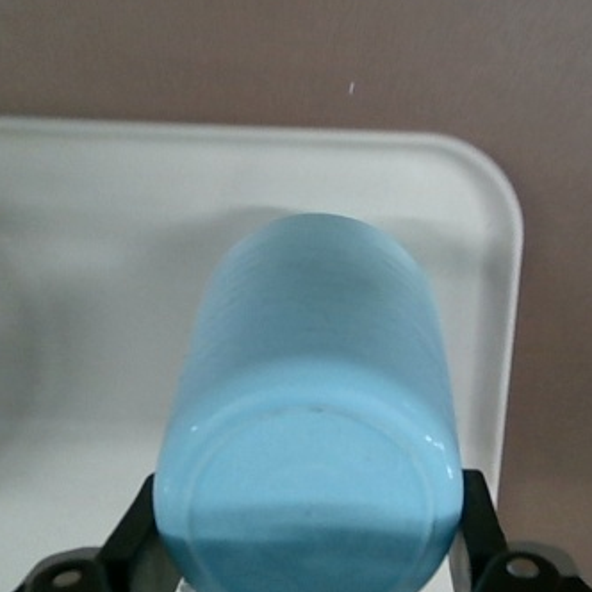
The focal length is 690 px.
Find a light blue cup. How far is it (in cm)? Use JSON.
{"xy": [309, 491], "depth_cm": 12.7}
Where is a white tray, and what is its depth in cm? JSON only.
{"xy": [63, 243], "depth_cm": 23.0}
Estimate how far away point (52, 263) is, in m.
0.231
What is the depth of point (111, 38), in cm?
21.8
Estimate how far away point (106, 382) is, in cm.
24.1
